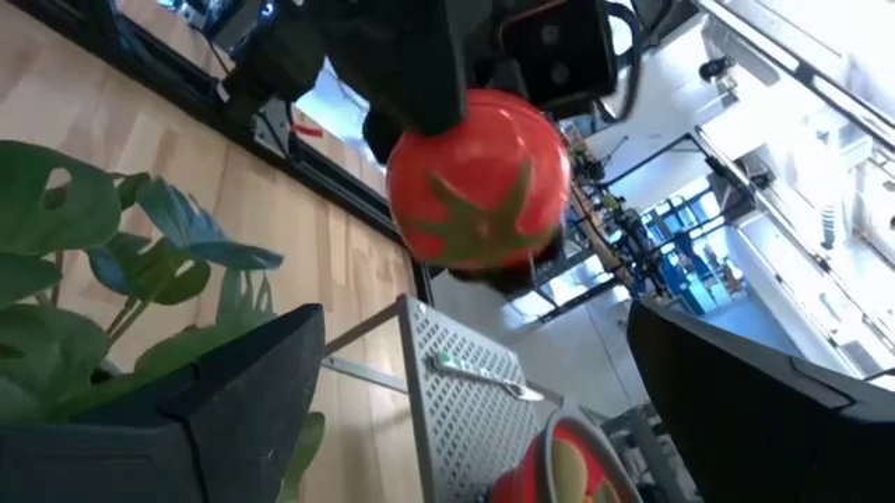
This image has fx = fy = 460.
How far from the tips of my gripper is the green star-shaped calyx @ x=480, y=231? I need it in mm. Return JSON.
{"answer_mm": 26}
